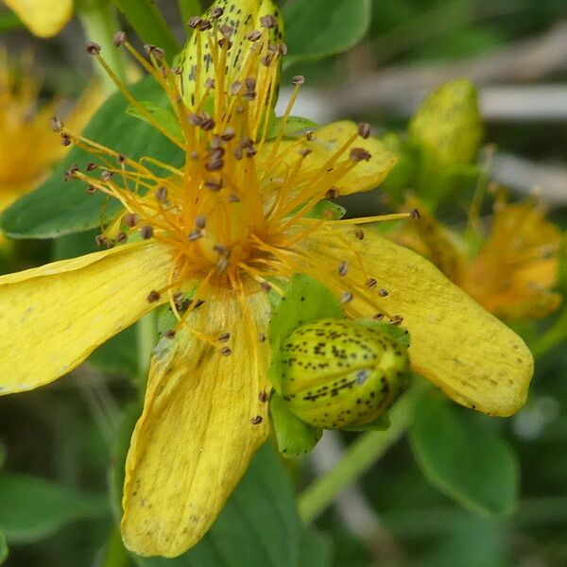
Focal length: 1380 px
camera depth of the yellow petal at (196, 427) = 5.9 centimetres
camera depth of the point at (409, 185) = 7.6 centimetres
camera depth of the seed capsule at (341, 372) = 5.5 centimetres
camera depth of the plant stem at (357, 458) = 7.6 centimetres
camera depth of the point at (472, 129) = 7.4 centimetres
camera depth of the point at (565, 297) = 7.5 centimetres
